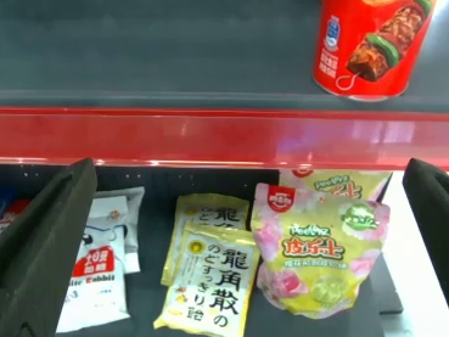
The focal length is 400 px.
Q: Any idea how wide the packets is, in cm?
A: roughly 16.3 cm
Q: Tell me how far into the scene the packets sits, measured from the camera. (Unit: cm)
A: Looks like 54.5 cm.
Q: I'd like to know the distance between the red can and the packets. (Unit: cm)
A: 37.3 cm or so.
